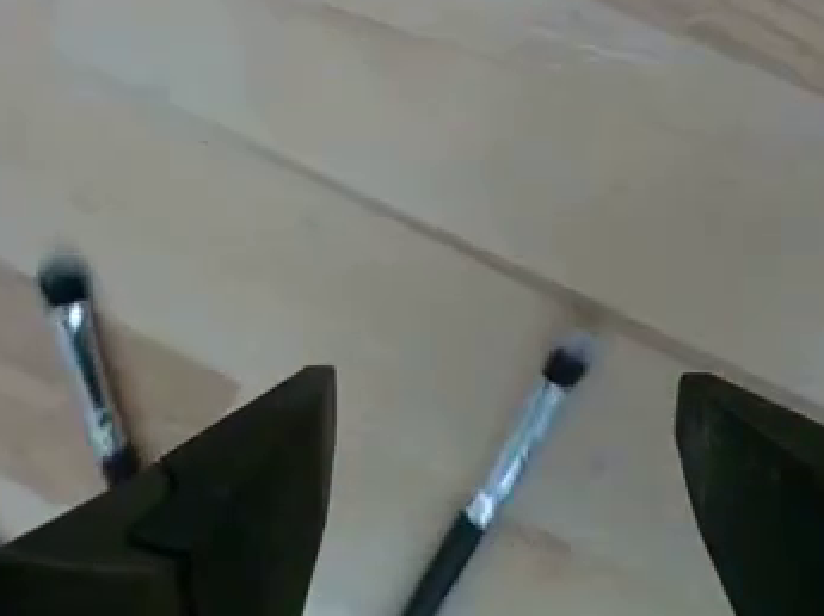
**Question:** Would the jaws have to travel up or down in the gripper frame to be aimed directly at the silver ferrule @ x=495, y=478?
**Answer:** Down.

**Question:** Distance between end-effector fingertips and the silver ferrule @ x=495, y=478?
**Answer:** 3.7cm.

